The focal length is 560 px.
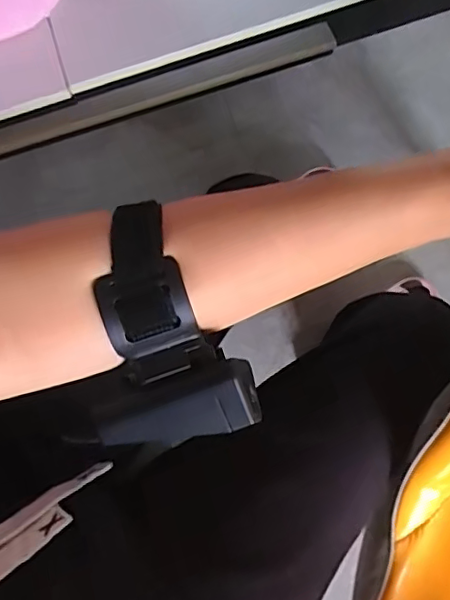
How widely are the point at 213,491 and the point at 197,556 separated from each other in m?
0.050

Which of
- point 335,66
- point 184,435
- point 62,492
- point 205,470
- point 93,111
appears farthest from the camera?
point 335,66

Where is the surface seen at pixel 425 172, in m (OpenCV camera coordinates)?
(0.084, -0.054, 0.225)

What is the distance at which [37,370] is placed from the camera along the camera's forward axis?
0.774 ft

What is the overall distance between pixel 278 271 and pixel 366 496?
26.8 cm

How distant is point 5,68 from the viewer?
0.889 ft

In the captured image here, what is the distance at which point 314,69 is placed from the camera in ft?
3.440

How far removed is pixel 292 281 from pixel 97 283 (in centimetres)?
8.3

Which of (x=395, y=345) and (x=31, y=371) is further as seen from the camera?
(x=395, y=345)

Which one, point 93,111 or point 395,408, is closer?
point 93,111

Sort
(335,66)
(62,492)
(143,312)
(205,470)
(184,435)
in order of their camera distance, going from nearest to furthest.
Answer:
(143,312), (184,435), (62,492), (205,470), (335,66)

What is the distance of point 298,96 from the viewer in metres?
1.101

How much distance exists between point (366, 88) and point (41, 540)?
3.427ft

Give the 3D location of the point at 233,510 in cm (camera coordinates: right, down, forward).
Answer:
(0.7, 15.4, 43.5)

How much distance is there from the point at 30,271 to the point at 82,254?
21mm

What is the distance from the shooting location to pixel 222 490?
0.445 metres

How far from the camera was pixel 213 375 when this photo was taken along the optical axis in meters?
0.244

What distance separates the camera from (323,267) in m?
0.246

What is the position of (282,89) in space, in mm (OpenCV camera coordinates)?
(115, -422, 1071)

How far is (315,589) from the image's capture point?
44.5cm

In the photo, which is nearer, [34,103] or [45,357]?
[45,357]

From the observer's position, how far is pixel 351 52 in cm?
102.1

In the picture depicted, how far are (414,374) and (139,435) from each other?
11.07 inches
